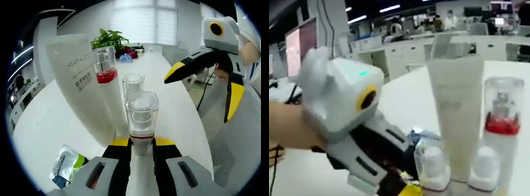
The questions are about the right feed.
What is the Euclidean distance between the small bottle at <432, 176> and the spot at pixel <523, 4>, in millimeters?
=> 4359 mm or so.
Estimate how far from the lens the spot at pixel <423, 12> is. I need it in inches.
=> I'd say 215.7 in.
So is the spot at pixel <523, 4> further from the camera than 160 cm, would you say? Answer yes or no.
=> yes
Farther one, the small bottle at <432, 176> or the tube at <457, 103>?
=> The tube is further.
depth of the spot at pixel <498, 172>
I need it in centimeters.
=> Roughly 14.6 cm from the viewpoint.
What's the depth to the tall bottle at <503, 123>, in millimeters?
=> Approximately 160 mm.
